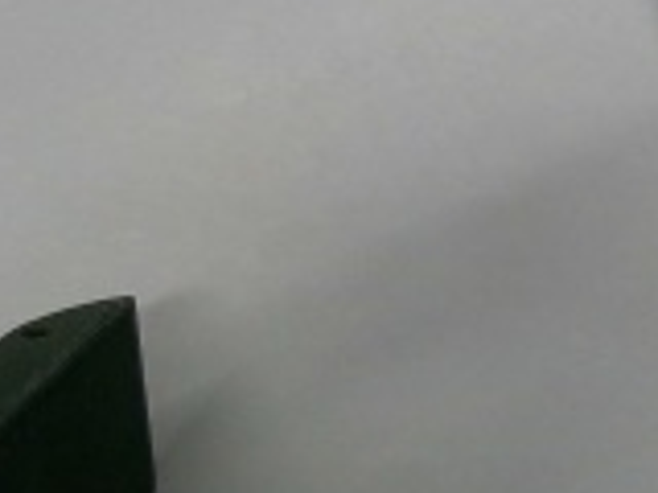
The spot at column 598, row 416 lies at roughly 104 millimeters from the camera.
Taking depth into account, the spot at column 598, row 416 and the spot at column 191, row 6 are 79 millimeters apart.
The real-world distance between the spot at column 339, row 277 and the spot at column 178, row 67 is approximately 38 millimeters.
Measured from the camera, the spot at column 178, row 67 is 128 millimeters away.
The range from the camera to the spot at column 285, row 80 is 125 millimeters.
The real-world distance between the spot at column 618, row 425 and the spot at column 285, row 80 is approximately 64 millimeters.
